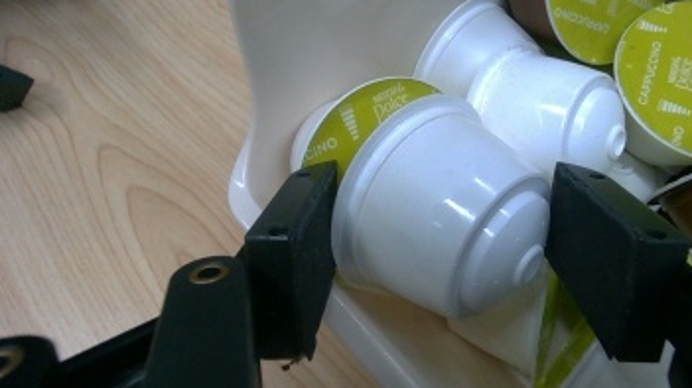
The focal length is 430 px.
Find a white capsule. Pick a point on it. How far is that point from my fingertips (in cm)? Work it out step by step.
Where the fingertips would meet: pixel (435, 209), depth ≈ 11.2 cm
White capsule: pixel (432, 201), depth ≈ 8.0 cm
Ahead = object depth − fingertip depth = 8.0 − 11.2 = -3.2 cm
Right of the fingertips ≈ -0.3 cm
Down from the fingertips ≈ -0.4 cm
Distance = √(ahead² + right² + down²) = √((-3.2)² + (-0.3)² + (-0.4)²) = 3.2 cm
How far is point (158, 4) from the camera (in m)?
0.241
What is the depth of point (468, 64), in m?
0.133
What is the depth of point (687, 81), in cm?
12.2
